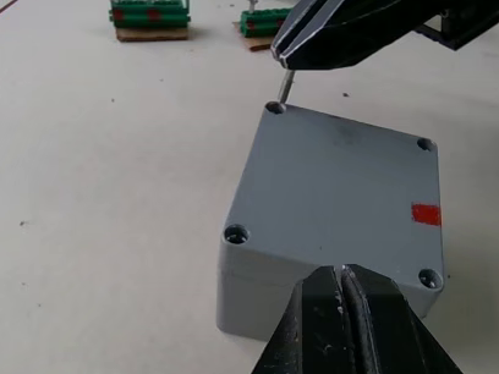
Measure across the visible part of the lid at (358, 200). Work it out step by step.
True size ≈ 7.0 cm
Edge pixels: (244, 173), (439, 220)
Apparent size = sqrt((439 - 244)^2 + (220 - 173)^2) = 201 px
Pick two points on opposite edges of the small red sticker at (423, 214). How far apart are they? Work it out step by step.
True size ≈ 1.1 cm
Edge pixels: (411, 213), (441, 216)
Apparent size = sqrt((441 - 411)^2 + (216 - 213)^2) = 30 px
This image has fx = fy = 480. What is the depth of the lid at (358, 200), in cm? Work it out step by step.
Depth = focal length * true size / apparent size = 480 * 7.0 / 201 = 16.7 cm
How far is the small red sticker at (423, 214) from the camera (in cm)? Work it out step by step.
Depth = focal length * true size / apparent size = 480 * 1.1 / 30 = 17.6 cm
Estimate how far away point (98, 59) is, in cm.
27.9
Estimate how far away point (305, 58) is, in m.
0.174
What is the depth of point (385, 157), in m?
0.182
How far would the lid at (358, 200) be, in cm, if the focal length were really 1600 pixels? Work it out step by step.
Depth = focal length * true size / apparent size = 1600 * 7.0 / 201 = 55.7 cm
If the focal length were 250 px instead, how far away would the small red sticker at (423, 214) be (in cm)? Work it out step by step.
Depth = focal length * true size / apparent size = 250 * 1.1 / 30 = 9.2 cm
